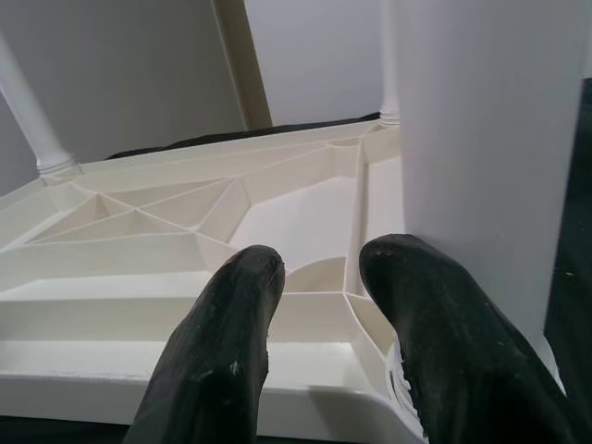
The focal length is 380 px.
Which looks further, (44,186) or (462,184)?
(44,186)

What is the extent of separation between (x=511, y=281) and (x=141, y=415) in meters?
0.082

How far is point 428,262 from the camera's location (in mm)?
76

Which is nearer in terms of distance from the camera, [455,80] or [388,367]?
[455,80]

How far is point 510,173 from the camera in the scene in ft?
0.255

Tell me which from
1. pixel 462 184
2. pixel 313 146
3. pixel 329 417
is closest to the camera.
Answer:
pixel 462 184

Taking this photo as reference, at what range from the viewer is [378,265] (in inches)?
3.48

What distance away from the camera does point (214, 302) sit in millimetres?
69

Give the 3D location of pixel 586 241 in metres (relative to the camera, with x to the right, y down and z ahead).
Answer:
(0.128, 0.011, 0.165)

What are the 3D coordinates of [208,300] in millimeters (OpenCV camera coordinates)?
(-17, 16, 71)

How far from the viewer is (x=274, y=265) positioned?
9.0cm

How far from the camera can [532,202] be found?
8.1cm

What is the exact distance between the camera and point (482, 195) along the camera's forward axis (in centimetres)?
8.1

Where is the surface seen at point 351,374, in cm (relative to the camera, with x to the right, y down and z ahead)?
(1.8, 5.1, 12.0)

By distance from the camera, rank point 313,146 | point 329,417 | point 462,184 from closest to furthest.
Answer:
point 462,184 < point 329,417 < point 313,146

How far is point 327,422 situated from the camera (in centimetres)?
11.6

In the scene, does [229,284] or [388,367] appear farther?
[388,367]

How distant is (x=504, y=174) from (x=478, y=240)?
0.016 meters

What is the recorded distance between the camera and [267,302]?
0.255ft

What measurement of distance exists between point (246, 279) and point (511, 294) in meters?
0.064

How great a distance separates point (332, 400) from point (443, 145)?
0.081 meters

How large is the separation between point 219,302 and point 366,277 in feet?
0.133

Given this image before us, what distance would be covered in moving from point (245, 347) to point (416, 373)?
0.109 ft
